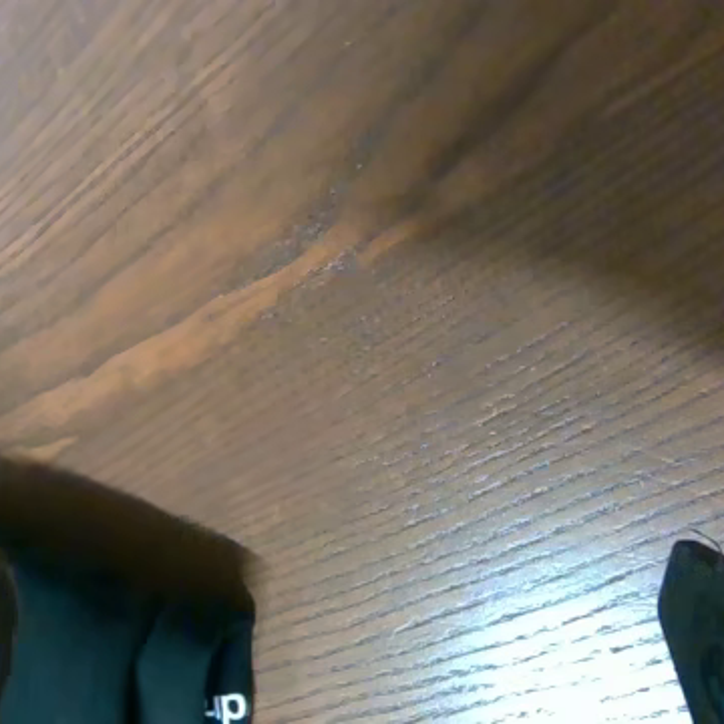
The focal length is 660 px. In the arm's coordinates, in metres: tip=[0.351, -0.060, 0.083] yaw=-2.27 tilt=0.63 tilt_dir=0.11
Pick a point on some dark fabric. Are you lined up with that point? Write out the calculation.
Dark fabric: at (131, 656)
Spot straight below the gripper: (497, 484)
Error right in the image: about -0.116 m
Error up in the image: about -0.066 m
Image right, in the arm's axes = (cos(yaw), sin(yaw)) = (cos(-2.27), sin(-2.27)) = (-0.644, -0.765)
Image up, in the arm's axes = (-sin(yaw), cos(yaw)) = (0.765, -0.644)
Move = error right * image right + error up * image up = -0.116 * (-0.644, -0.765) + (-0.066) * (0.765, -0.644) = (0.024, 0.131) m
Goal = tip + move = (0.351, -0.060) + (0.024, 0.131) = (0.375, 0.071) m
Length of the move = sqrt(0.024^2 + 0.131^2) = 0.133 m
Lined up (within 0.02 m)? 0.133 >= 0.02, so no
